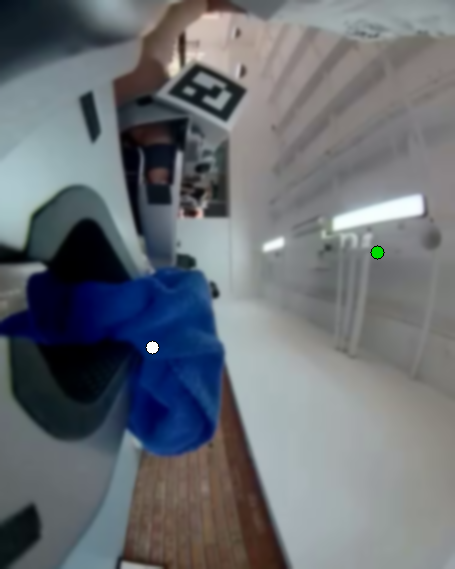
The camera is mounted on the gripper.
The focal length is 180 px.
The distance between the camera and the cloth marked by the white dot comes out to 8.1 cm.
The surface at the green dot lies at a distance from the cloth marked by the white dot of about 254.3 cm.
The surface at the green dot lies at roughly 181.5 cm from the camera.
